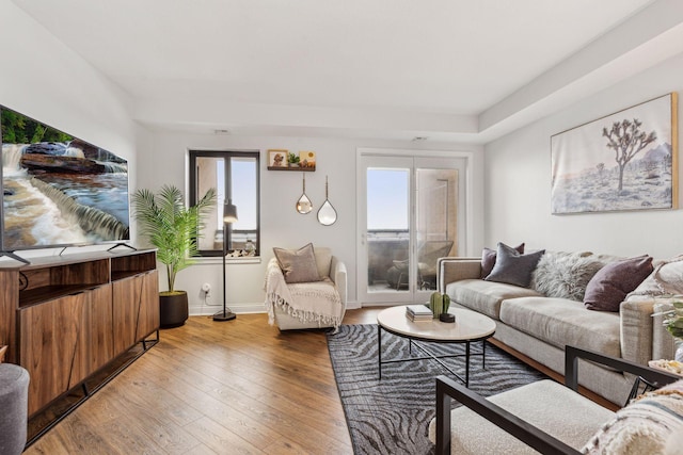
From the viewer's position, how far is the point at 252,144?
14.2 ft

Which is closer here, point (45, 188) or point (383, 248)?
point (45, 188)

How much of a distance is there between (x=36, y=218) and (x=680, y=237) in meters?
4.26

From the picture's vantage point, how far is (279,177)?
14.4ft

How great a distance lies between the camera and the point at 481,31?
2.44 metres

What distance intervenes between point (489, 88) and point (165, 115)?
134 inches

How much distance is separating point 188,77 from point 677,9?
360 centimetres

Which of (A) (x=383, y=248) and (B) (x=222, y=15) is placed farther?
(A) (x=383, y=248)

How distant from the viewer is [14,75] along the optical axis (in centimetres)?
206

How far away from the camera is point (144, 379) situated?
2418 millimetres

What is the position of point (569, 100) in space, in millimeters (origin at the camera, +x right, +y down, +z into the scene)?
(2141, -1193, 3219)

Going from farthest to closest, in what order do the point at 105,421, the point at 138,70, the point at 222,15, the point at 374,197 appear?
the point at 374,197 → the point at 138,70 → the point at 222,15 → the point at 105,421

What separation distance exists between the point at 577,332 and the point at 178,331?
3.48 m

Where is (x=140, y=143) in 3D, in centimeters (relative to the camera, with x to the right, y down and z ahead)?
(-227, -95, 386)

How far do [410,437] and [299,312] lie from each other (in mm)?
1778

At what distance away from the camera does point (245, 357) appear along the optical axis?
2.83m

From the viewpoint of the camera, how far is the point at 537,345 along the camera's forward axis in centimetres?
249

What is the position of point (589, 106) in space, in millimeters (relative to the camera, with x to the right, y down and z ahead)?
(2265, -1111, 3127)

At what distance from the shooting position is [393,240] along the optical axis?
4703 mm

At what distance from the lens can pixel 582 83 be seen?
9.30 feet

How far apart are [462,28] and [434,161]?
2.48m

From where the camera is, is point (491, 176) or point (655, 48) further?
point (491, 176)

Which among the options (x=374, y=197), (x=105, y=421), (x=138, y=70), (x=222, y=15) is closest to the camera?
(x=105, y=421)
